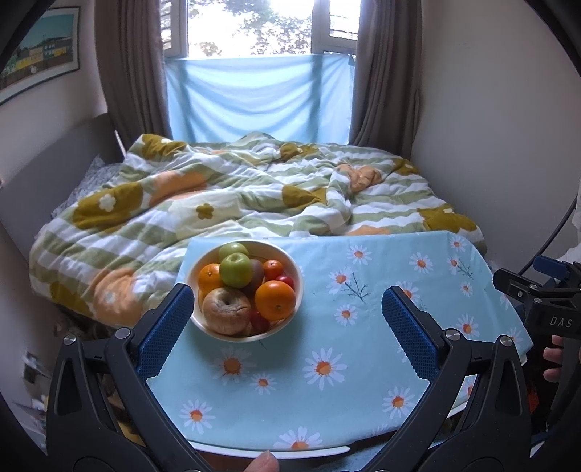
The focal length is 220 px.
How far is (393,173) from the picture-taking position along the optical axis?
1.072 meters

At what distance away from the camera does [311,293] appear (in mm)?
376

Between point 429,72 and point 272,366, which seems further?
point 429,72

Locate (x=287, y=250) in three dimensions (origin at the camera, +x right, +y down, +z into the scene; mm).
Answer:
(-3, 58, 453)

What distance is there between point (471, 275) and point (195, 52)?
5.969 ft

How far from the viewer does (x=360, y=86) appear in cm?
119.9

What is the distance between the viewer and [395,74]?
111.0cm

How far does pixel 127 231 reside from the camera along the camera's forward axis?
2.182 ft

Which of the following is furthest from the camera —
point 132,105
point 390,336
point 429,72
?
point 132,105

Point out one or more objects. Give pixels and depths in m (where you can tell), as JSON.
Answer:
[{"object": "light blue daisy cloth", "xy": [363, 345], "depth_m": 0.297}, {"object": "rumpled flowered quilt", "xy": [236, 196], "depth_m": 0.831}, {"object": "white bowl", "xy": [295, 266], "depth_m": 0.376}, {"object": "brown bagel-like ring", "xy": [227, 310]}]

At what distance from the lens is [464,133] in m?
0.803

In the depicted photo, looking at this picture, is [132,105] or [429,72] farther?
[132,105]

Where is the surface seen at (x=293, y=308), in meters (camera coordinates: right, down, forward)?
(0.007, 0.124, 0.305)

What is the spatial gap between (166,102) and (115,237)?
1.000m

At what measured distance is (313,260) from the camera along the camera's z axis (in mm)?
432

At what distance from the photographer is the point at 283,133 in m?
1.527

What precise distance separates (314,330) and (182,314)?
0.275 metres

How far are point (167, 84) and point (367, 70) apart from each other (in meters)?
1.340
